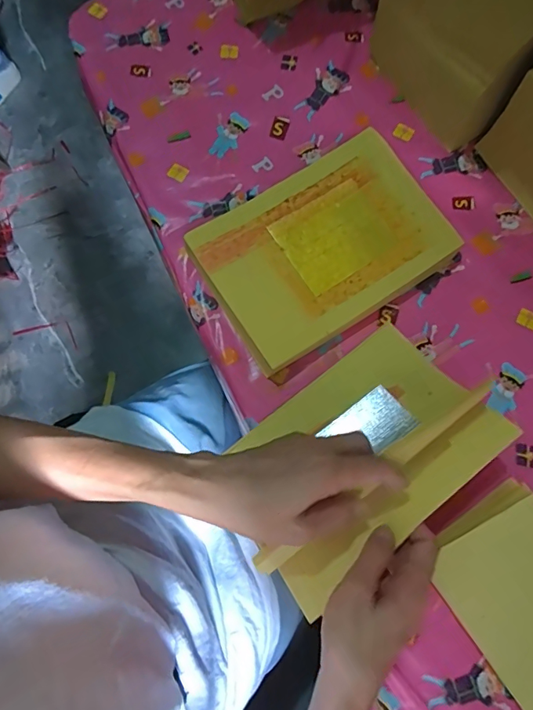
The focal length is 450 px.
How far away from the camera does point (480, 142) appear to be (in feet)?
1.60

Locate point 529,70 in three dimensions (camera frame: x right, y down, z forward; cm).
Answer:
(23.4, -25.3, 39.7)

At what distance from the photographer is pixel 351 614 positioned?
0.993ft

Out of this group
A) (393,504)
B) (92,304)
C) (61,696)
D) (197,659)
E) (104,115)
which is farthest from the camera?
(92,304)

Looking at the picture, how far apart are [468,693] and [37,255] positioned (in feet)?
4.41

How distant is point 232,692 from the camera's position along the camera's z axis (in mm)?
477

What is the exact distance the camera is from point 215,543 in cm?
53.5

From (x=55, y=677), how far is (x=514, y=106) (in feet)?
1.85

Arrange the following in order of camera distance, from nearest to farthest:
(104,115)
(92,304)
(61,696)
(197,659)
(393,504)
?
(61,696), (393,504), (197,659), (104,115), (92,304)

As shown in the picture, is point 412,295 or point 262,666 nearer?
point 412,295

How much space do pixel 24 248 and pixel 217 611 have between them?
1.17m

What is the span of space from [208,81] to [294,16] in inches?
5.31

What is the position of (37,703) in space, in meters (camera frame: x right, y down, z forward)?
(-0.103, 0.157, 0.201)

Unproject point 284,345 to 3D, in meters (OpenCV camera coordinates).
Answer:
(0.017, -0.009, 0.418)

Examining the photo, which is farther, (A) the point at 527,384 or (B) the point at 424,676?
(A) the point at 527,384

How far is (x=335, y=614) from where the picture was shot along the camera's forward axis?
30.7 centimetres

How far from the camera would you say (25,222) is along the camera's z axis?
1.29 metres

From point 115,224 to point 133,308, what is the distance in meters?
0.27

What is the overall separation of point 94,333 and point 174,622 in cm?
94.6

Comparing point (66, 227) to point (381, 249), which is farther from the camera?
point (66, 227)

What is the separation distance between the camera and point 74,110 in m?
1.37

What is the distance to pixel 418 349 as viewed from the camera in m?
0.44

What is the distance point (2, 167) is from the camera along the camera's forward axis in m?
1.30
